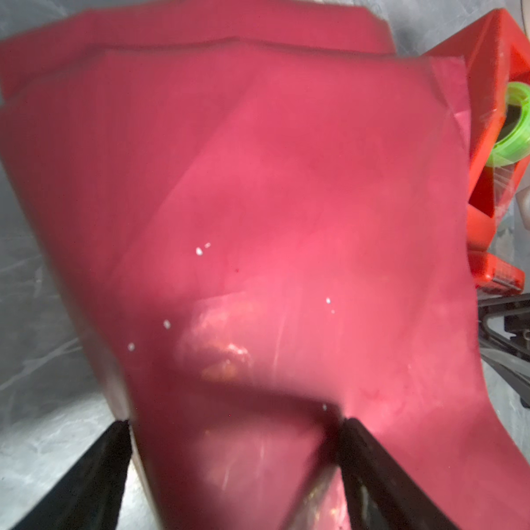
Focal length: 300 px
the green roll at pixel (517,124) left or right of hand	right
fingertips to the green roll at pixel (517,124) along approach axis	11.3cm
wrist cam up-down from the gripper's centerline to the green roll at pixel (517,124)	up: 8.0cm
